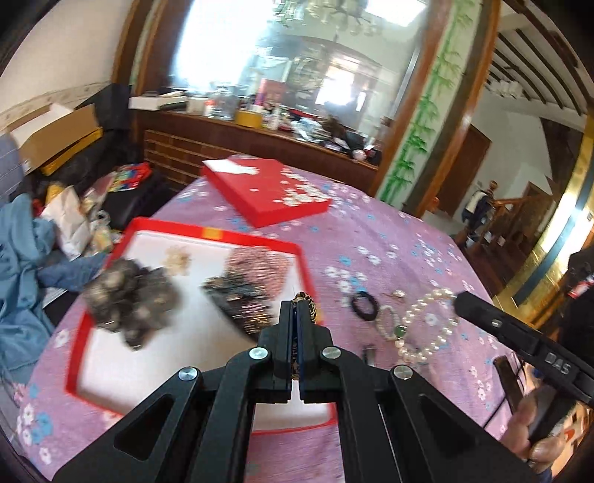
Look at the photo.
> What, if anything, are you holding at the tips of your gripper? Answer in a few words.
A dark, gold-patterned item
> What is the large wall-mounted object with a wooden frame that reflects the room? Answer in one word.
Mirror
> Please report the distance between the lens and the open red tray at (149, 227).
roughly 29.2 cm
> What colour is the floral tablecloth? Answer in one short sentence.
The tablecloth is purple.
